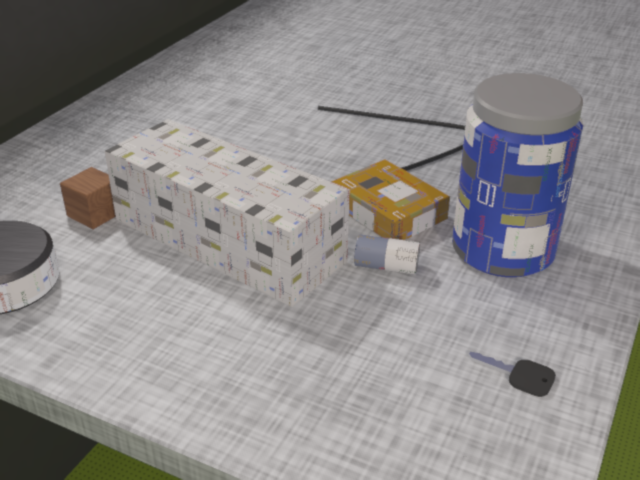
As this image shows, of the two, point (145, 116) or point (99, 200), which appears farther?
point (145, 116)

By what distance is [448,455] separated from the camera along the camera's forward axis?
19.64 inches

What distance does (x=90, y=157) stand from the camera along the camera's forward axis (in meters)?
0.81

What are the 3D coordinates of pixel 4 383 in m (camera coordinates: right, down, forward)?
(-0.220, 0.100, 0.561)

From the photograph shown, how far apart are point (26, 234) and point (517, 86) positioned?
0.40 meters

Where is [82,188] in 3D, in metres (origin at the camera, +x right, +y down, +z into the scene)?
(-0.204, -0.044, 0.689)

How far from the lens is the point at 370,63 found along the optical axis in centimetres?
100.1

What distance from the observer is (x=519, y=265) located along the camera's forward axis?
631 millimetres

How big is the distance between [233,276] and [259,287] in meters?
0.03

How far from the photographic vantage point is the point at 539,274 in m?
0.65

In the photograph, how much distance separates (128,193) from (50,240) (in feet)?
0.26

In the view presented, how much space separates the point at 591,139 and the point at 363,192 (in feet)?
0.94

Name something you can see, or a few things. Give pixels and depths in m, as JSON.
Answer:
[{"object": "jar", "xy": [516, 173], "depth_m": 0.585}, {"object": "battery", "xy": [387, 254], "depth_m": 0.637}]

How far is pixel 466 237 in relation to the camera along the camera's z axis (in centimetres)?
64.2

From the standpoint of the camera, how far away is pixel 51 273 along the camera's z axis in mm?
624

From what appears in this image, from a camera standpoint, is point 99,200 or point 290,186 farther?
point 99,200

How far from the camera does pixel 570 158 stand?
0.59 m

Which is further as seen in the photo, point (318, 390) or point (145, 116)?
point (145, 116)
